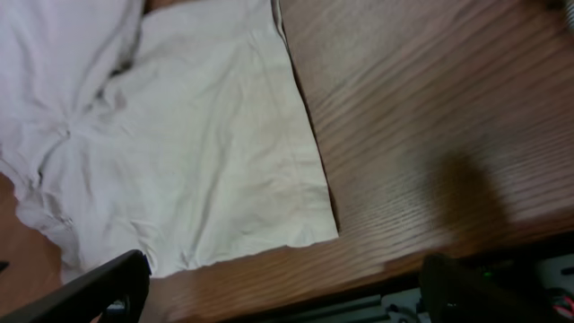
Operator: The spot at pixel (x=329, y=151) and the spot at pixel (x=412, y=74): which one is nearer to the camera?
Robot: spot at pixel (x=412, y=74)
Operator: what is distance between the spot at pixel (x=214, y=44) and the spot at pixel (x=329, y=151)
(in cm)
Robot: 15.5
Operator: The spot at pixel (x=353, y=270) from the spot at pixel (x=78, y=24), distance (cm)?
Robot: 42.5
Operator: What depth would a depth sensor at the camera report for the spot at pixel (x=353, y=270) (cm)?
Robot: 32.5
